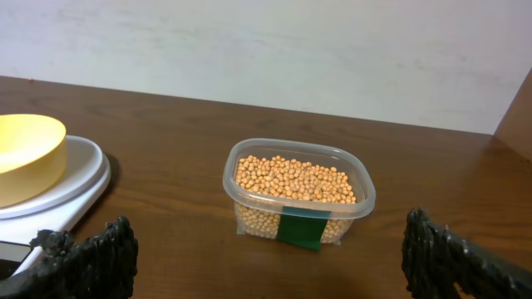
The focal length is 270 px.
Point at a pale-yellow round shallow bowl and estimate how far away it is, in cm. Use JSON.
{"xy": [32, 132], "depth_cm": 30.0}
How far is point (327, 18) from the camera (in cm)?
53.7
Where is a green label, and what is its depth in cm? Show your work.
Pixel: (300, 232)
Endpoints: (280, 220), (322, 231)
Apparent span = √((322 − 280)² + (231 − 220)²) = 43 px
Physical span ≈ 4.5 cm
Distance = focal length × physical span / apparent span = 270 × 4.5 / 43 = 28.3 cm
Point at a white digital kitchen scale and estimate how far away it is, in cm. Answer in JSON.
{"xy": [52, 211], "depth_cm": 26.4}
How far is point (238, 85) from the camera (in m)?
0.604
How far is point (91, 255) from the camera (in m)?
0.077
